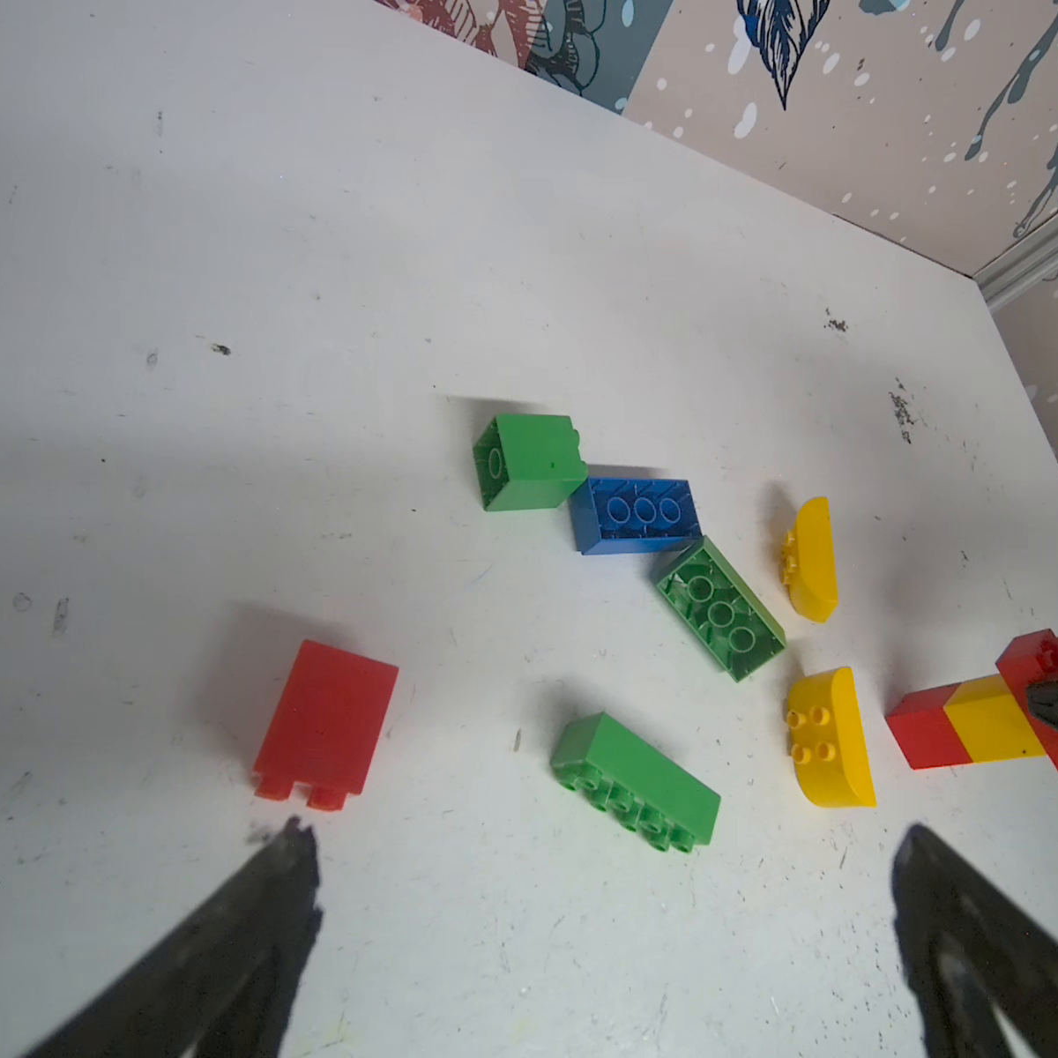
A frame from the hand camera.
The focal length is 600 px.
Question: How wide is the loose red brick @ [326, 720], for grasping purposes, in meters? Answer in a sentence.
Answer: The real width of the loose red brick @ [326, 720] is roughly 0.031 meters.

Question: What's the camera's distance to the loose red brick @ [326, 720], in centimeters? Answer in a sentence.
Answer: The loose red brick @ [326, 720] has a depth from the camera of 18.5 centimeters.

